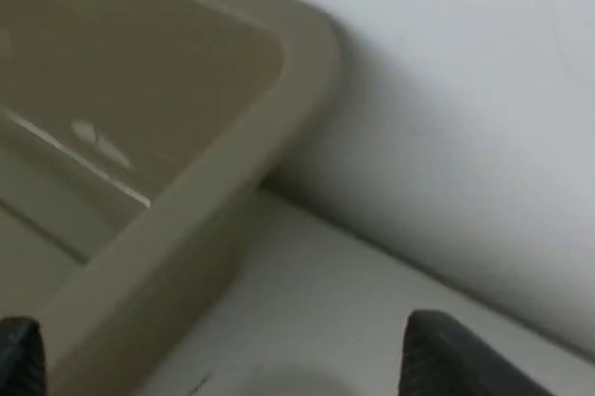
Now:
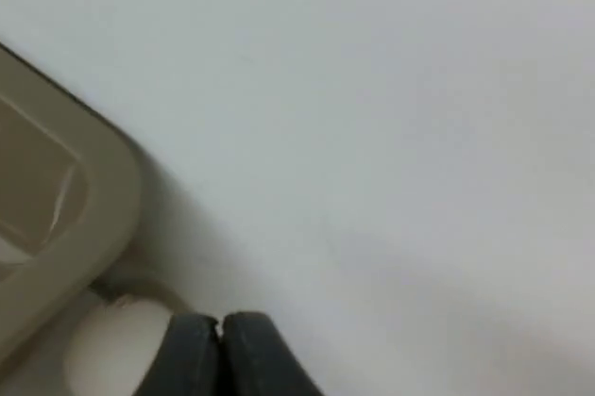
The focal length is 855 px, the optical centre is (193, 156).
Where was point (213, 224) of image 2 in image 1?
[420, 84]
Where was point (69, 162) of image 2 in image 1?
[260, 28]
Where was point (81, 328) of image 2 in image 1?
[292, 236]
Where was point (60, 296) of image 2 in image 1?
[275, 141]
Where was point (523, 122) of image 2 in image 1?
out of view
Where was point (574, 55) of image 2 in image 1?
out of view
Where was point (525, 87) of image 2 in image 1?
out of view
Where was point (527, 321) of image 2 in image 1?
out of view
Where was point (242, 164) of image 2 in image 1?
out of view
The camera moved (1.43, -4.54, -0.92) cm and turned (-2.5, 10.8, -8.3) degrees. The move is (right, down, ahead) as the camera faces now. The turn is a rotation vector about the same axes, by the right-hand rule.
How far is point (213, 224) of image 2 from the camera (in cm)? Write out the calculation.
Match in image 1: (420, 84)
Lens distortion: small
Corrected for the turn = (420, 84) rotated by (2.5, -10.8, 8.3) degrees = (265, 70)
Shift in y = 70 - 224 = -154 px
Pixels from centre = 70 - 156 = -86 px
Depth = (focal length * move down - pixels from centre * move ahead) / shift = (855 * (-4.54) - (-86) * (-0.92)) / (-154) = (-3881.7 - 79.12) / (-154) = -3960.82 / (-154) = 25.7 cm
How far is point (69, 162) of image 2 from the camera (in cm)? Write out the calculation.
Match in image 1: (260, 28)
Lens distortion: small
Corrected for the turn = (260, 28) rotated by (2.5, -10.8, 8.3) degrees = (119, -11)
Shift in y = -11 - 162 = -173 px
Pixels from centre = -11 - 156 = -167 px
Depth = (focal length * move down - pixels from centre * move ahead) / shift = (855 * (-4.54) - (-167) * (-0.92)) / (-173) = (-3881.7 - 153.64) / (-173) = -4035.34 / (-173) = 23.3 cm
